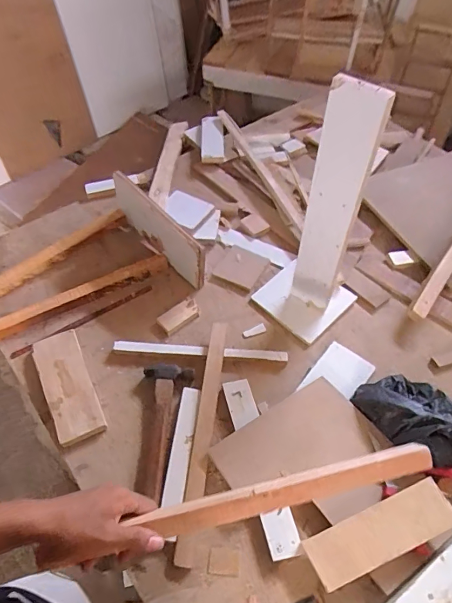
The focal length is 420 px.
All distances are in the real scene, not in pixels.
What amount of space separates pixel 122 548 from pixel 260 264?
25.92 inches

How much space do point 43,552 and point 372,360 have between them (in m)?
0.64

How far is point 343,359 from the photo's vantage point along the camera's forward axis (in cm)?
79.9

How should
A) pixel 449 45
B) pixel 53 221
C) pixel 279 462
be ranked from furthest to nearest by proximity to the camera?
pixel 449 45 > pixel 53 221 > pixel 279 462

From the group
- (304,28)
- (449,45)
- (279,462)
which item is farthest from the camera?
(449,45)

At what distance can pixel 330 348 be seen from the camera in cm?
81.4

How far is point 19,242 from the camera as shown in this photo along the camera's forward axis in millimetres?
988

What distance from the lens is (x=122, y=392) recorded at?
75.4cm

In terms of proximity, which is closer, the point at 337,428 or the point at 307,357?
the point at 337,428

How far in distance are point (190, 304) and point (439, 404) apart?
48.4 cm

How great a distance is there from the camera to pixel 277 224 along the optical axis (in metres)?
1.05

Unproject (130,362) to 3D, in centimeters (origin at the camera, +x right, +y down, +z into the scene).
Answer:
(-18.3, 11.9, 79.0)

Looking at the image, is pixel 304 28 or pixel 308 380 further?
pixel 304 28

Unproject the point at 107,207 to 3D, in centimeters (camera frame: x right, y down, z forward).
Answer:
(-29.1, -22.0, 104.9)

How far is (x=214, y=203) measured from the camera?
3.510ft

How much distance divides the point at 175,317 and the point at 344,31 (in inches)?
63.48

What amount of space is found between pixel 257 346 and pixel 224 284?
165mm

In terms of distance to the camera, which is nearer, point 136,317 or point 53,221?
point 136,317

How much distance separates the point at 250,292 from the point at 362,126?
38.8 centimetres

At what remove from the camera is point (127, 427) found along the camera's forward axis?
0.71 meters

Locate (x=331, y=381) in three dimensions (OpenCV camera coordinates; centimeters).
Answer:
(18.9, 14.9, 77.0)

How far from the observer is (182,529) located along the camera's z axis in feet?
1.46

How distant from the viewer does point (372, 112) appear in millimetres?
579
